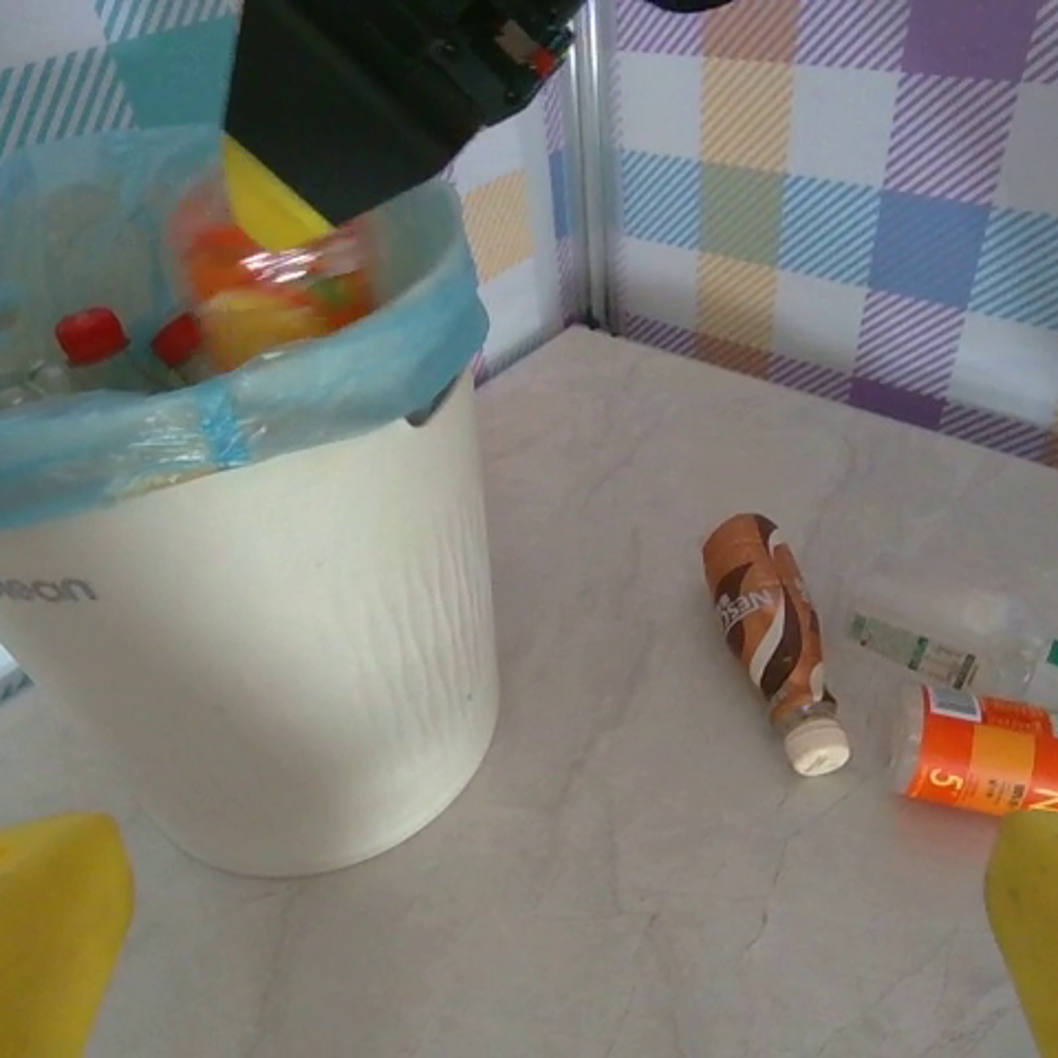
Question: Does a 2.3 cm opening suffice to grasp the bottle at (765, 607) across its width?
(a) Yes
(b) No
Answer: b

Question: Does a 1.4 cm opening suffice to grasp the white cap at (818, 750) across its width?
(a) No
(b) Yes
Answer: a

Question: Work out how far the white cap at (818, 750) is from the camera's viewpoint.
(a) 181 cm
(b) 91 cm
(c) 358 cm
(d) 46 cm
Answer: d

Question: Work out whether the bottle at (765, 607) or the bin at (265, 629) is the more distant one.
(a) the bottle
(b) the bin
Answer: a

Question: What is the longest dimension of the bottle at (765, 607)?
(a) 39 cm
(b) 60 cm
(c) 25 cm
(d) 17 cm
Answer: d

